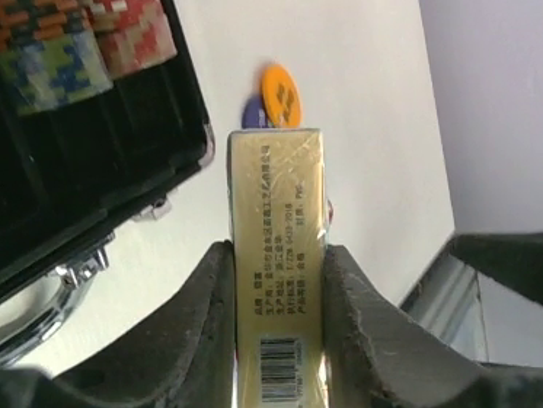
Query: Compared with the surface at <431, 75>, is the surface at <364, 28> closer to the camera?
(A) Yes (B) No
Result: A
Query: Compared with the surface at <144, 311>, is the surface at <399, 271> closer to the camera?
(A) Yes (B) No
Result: B
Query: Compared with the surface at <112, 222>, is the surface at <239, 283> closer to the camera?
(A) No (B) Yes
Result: B
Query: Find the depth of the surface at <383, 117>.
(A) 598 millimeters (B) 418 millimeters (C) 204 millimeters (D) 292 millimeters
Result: A
